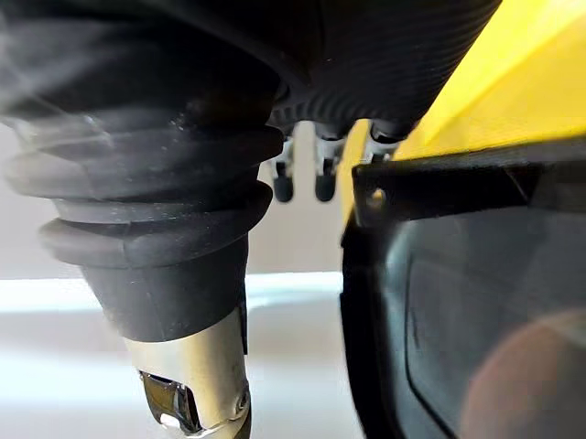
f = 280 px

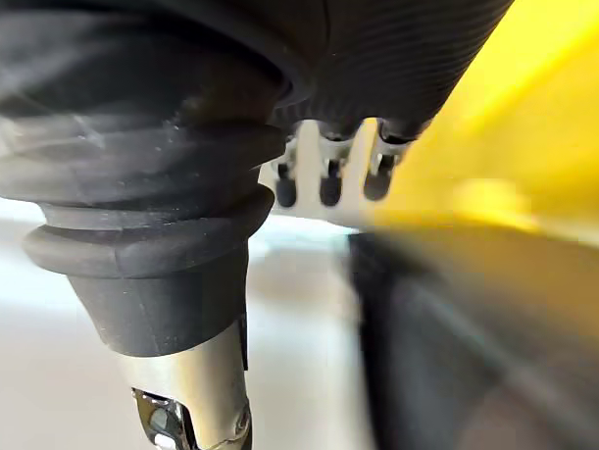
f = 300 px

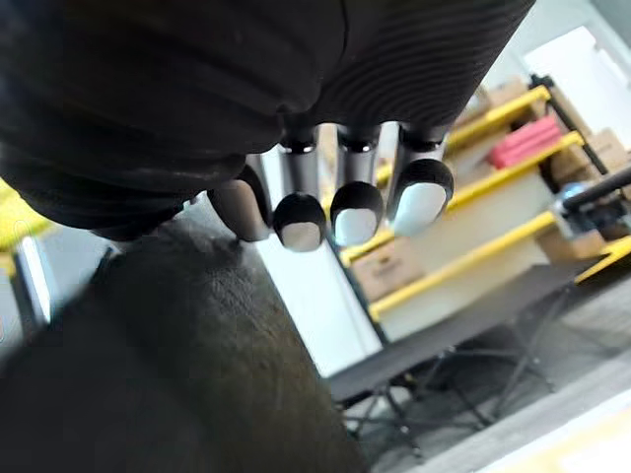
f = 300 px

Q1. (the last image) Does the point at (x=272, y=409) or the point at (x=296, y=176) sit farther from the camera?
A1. point at (x=296, y=176)

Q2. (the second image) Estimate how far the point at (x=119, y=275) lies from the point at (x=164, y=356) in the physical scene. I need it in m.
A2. 0.033

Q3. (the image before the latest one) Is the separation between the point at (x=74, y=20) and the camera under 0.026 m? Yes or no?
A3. no

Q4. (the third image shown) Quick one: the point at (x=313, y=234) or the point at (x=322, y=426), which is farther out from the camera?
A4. point at (x=313, y=234)

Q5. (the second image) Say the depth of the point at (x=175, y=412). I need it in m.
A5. 0.088

